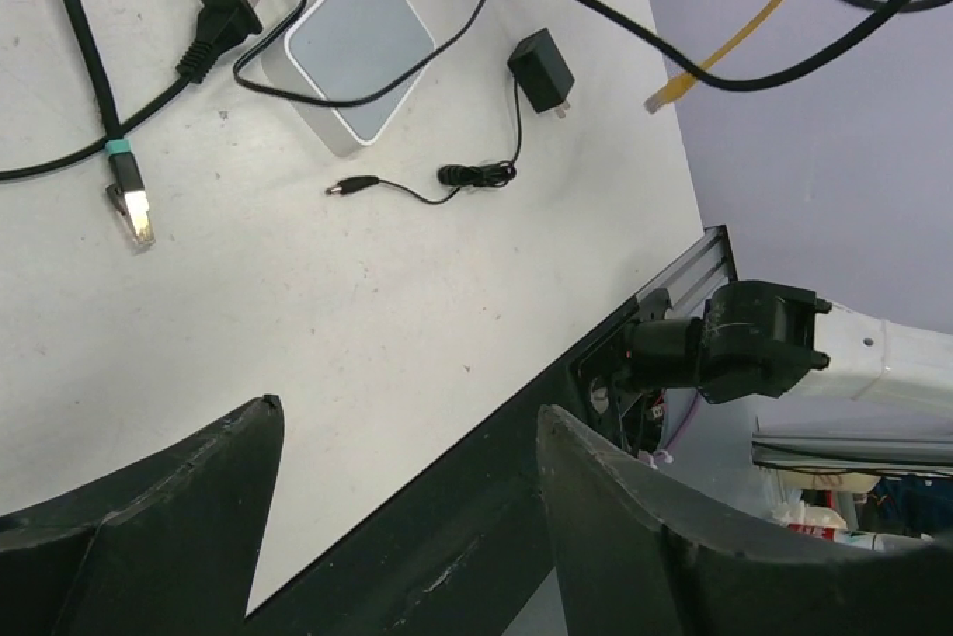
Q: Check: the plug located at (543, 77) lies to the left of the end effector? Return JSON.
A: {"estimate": false}
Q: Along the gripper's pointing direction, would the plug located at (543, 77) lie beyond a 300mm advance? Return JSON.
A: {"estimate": true}
